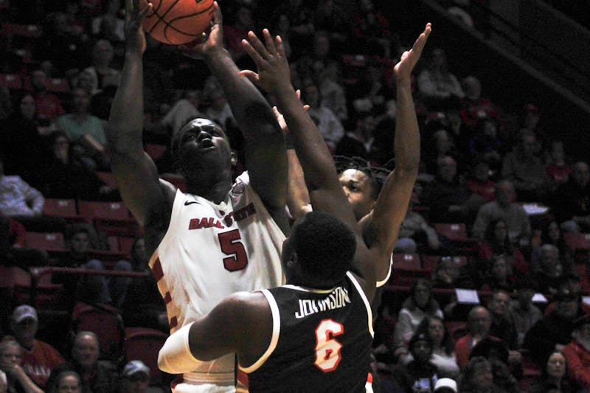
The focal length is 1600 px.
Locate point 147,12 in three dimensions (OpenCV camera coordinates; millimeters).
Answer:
(-548, -686, 5965)

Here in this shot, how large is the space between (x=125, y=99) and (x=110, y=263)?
8500mm

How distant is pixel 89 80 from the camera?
17.2 metres

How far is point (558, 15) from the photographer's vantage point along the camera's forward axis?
83.5ft

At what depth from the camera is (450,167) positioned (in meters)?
18.7

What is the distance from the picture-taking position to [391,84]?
73.2 feet

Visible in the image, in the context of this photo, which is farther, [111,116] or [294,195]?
[294,195]

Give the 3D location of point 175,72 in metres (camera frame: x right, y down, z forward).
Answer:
(-1.48, -1.53, 19.74)

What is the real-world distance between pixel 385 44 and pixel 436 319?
1046 centimetres

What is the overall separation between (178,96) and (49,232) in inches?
186

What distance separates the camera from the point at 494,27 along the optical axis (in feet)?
85.0

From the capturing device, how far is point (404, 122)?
19.7 feet

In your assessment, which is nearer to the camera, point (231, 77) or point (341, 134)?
point (231, 77)

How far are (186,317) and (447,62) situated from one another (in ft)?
66.3

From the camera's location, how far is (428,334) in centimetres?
1371

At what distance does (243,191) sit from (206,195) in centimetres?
15

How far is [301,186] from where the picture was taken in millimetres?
7118

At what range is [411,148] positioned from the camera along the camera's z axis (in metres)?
6.03

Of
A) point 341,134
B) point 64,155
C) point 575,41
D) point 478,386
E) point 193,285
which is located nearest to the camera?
point 193,285

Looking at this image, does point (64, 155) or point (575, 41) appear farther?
point (575, 41)

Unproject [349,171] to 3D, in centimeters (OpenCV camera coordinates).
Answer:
(24, -11, 724)

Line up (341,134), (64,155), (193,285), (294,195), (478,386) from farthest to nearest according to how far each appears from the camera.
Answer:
(341,134)
(64,155)
(478,386)
(294,195)
(193,285)

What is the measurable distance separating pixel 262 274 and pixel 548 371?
8.65 metres
